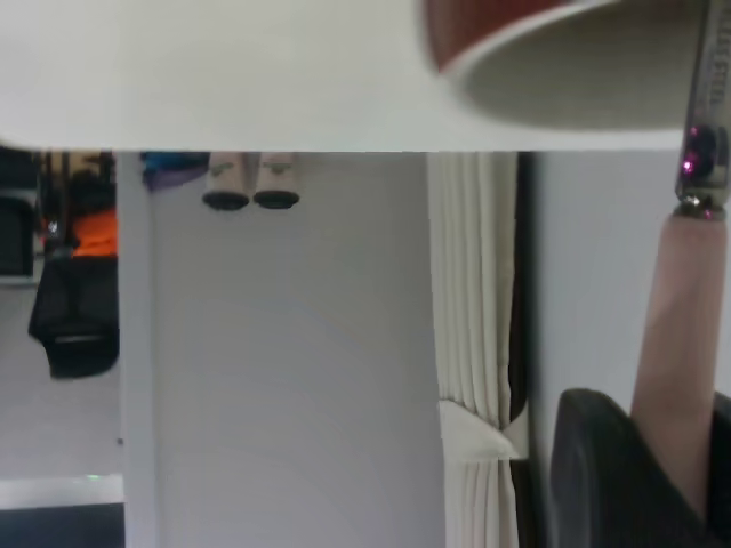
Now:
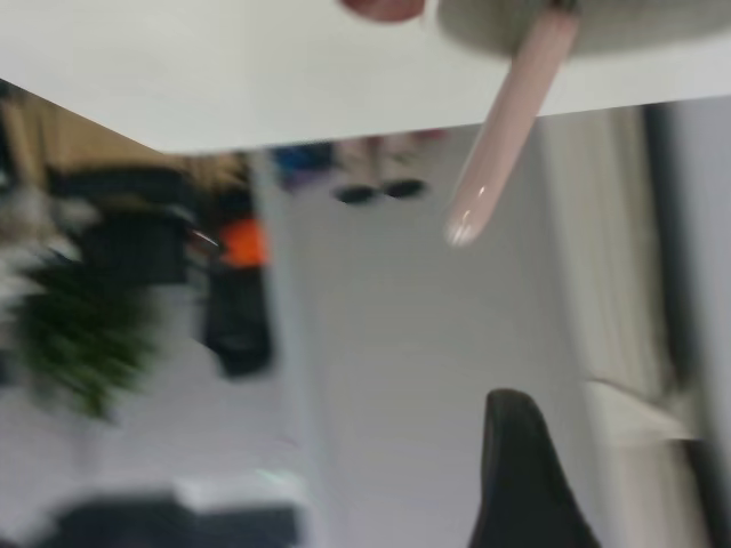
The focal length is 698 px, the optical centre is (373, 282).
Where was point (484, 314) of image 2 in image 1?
[346, 331]
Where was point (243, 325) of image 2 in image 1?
[90, 324]
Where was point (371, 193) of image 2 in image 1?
[242, 201]
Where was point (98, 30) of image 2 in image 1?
out of view
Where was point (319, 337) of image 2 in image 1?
[174, 344]
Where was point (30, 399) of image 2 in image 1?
out of view
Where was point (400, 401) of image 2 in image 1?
[255, 414]
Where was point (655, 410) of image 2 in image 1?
[494, 431]
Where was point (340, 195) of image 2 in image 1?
[208, 200]
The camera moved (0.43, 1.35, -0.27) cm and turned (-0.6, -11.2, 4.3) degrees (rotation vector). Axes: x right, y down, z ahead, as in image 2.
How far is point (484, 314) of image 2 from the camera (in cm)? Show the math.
In image 1: (346, 331)
Lens distortion: small
Without the rotation = (346, 331) rotated by (0.6, 11.2, -4.3) degrees = (487, 321)
Shift in y = 321 − 314 = 7 px, too small to triangulate
Estimated depth ≈ 139.5 cm
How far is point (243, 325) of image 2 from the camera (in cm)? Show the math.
In image 1: (90, 324)
Lens distortion: small
Without the rotation = (90, 324) rotated by (0.6, 11.2, -4.3) degrees = (242, 329)
Shift in y = 329 − 325 = 4 px, too small to triangulate
Estimated depth ≈ 319.6 cm
